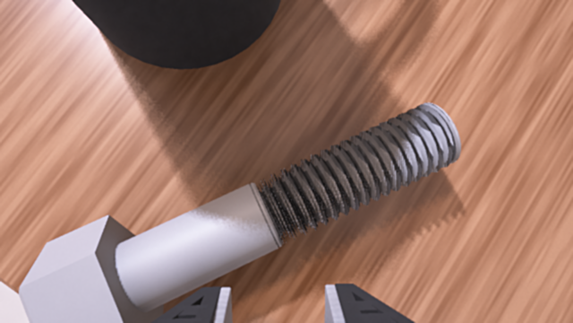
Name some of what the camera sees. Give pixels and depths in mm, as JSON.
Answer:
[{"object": "bolt", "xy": [228, 226], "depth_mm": 91}]

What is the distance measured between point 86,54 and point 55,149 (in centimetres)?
3.2

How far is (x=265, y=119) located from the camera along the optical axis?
0.120 m

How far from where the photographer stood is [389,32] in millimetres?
126

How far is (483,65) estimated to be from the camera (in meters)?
0.126

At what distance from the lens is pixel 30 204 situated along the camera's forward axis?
0.113m

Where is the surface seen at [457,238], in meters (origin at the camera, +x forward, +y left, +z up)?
(0.119, -0.056, -0.025)

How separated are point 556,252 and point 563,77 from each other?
6.0 cm

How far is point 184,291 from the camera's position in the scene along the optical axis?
0.306 feet

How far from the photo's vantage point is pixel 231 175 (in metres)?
0.117

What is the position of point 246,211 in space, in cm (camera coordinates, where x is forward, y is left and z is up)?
(9.2, 1.0, -1.2)

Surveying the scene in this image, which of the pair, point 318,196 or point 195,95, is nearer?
point 318,196

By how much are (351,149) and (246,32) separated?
0.049m

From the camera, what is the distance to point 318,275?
0.115 meters

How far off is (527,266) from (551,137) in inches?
1.74

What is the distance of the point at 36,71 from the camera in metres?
0.118

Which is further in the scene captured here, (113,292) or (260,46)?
(260,46)
